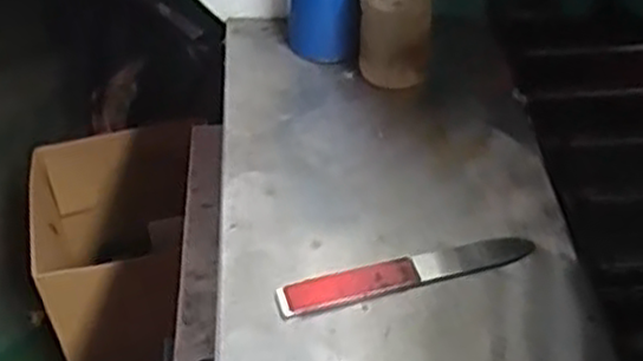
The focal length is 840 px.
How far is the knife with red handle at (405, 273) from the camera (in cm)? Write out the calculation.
Edges: (278, 306), (531, 241)
True size ≈ 16.1 cm
Size in the image = √((531 - 278)² + (306 - 241)²) = 261 px
Distance from the camera = focal length · true size / size in the image = 840 · 16.1 / 261 = 51.8 cm
